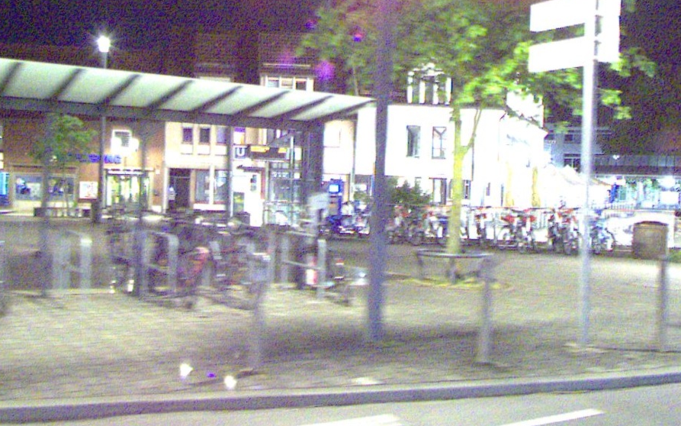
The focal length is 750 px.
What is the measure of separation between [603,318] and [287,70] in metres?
40.7

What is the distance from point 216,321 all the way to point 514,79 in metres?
7.31

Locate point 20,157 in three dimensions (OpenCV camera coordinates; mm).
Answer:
(-20162, -3331, 45806)

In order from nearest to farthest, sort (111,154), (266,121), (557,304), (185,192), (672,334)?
(672,334)
(557,304)
(266,121)
(111,154)
(185,192)

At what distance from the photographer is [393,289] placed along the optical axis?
10.4 metres

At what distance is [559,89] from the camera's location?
13138mm

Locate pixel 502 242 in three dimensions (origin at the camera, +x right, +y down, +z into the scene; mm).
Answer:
(4343, 752, 20890)

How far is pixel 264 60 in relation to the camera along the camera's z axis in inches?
1870

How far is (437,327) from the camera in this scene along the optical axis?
769cm

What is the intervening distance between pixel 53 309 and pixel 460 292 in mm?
5440

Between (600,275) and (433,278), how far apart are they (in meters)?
3.27

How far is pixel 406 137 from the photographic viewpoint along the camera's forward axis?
5232 cm

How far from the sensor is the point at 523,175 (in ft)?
166

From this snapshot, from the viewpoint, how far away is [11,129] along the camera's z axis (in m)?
45.8

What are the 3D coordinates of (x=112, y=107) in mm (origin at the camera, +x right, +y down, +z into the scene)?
(-2845, -1263, 9126)

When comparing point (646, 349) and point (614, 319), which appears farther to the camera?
point (614, 319)

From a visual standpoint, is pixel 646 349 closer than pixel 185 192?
Yes

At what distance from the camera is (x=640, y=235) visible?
18.7m

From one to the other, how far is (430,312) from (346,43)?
5271 mm

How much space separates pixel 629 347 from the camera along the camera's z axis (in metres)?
7.20

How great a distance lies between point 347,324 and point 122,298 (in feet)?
9.17

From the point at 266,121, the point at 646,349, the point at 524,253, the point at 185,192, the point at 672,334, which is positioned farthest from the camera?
the point at 185,192

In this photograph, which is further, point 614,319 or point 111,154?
point 111,154
